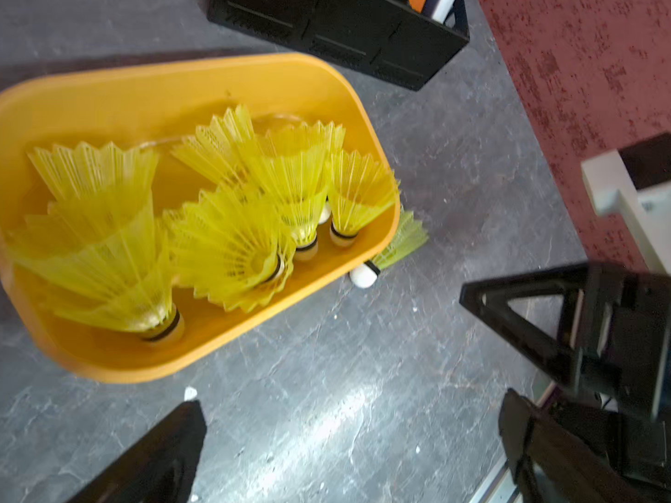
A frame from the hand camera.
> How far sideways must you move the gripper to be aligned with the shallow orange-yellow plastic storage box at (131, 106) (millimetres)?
145 to the left
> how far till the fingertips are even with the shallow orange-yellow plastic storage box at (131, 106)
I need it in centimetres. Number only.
15.7
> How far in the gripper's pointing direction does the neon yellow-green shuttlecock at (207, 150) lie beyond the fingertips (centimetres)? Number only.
16.0
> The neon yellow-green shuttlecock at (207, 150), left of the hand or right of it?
left
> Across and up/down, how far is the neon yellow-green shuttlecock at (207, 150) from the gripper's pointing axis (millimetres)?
102 to the left; 40 up
